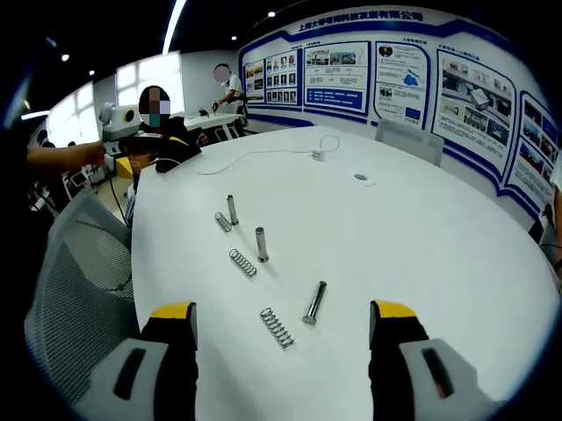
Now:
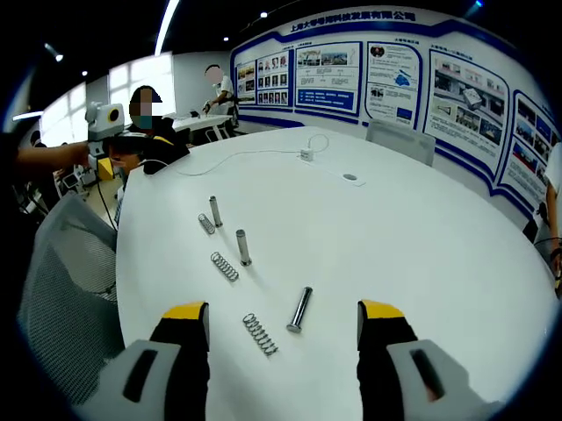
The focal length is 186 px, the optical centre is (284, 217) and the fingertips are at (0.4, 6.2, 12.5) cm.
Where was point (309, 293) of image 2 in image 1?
[323, 287]
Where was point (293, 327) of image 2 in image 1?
[309, 319]
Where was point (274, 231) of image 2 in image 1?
[289, 229]
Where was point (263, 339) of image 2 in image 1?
[280, 332]
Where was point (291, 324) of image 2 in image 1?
[307, 315]
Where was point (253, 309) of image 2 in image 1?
[270, 303]
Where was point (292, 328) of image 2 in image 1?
[308, 319]
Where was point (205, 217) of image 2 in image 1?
[222, 216]
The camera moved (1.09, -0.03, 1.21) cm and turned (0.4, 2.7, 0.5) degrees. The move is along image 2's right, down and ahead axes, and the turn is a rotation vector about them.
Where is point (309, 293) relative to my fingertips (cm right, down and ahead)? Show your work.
Same point in image 1: (323, 287)
Lens distortion: small
Corrected for the turn = (323, 287) rotated by (-0.4, -2.7, -0.5) degrees = (315, 288)
Disparity in x = 315 - 309 = 6 px, too small to triangulate
Estimated depth: about 20.9 cm
Right of the camera: about 3.0 cm
Down from the camera: about 9.1 cm
Offset = (right, down, depth) - fingertips = (3.0, 9.1, 20.9) - (0.4, 6.2, 12.5) = (2.6, 2.9, 8.4) cm
Between the fingers? no
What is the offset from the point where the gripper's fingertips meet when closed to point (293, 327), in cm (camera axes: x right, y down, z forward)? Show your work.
Same point in image 1: (309, 319)
Lens distortion: too large to triangulate
Estimated depth: about 17.1 cm
Right of the camera: about 1.0 cm
Down from the camera: about 11.6 cm
Offset = (right, down, depth) - fingertips = (1.0, 11.6, 17.1) - (0.4, 6.2, 12.5) = (0.6, 5.4, 4.6) cm
Between the fingers? no
